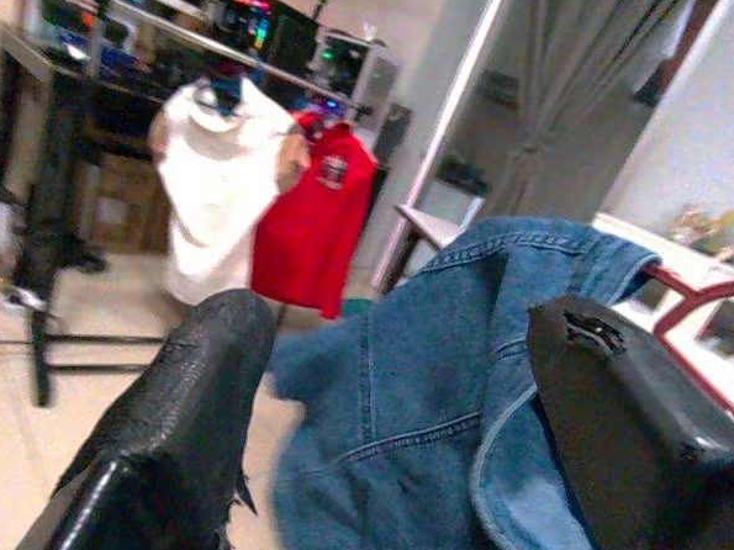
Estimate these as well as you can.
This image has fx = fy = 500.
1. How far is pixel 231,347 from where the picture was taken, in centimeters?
7.7
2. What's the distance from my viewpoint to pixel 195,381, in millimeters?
68
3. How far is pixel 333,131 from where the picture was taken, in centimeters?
126.8
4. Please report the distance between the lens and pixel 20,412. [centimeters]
99.8
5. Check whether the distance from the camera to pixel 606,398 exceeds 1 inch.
yes
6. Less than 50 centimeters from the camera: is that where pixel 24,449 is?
no
